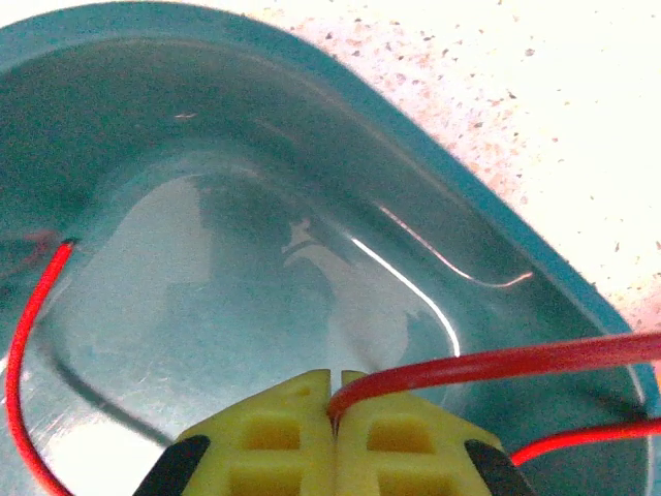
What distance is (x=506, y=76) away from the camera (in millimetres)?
142

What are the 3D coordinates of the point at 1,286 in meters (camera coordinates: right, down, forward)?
(-0.085, 0.010, 0.103)

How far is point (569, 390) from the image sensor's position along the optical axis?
104mm

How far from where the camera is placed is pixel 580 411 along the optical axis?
3.98 inches

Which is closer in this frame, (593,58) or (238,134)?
(238,134)

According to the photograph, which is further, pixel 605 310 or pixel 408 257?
pixel 408 257

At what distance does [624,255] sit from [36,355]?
8.28 inches

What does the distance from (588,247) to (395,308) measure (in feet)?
0.275

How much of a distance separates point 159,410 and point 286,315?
5.0 cm

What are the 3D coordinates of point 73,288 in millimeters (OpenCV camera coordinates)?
(-75, 12, 117)

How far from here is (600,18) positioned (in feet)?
0.481

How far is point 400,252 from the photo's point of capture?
0.426 ft

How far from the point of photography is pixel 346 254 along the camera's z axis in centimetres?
13.1

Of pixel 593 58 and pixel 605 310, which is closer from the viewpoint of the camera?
pixel 605 310

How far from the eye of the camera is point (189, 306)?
12.4 cm

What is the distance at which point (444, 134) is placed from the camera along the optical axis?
139 millimetres

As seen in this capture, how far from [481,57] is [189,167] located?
106 mm

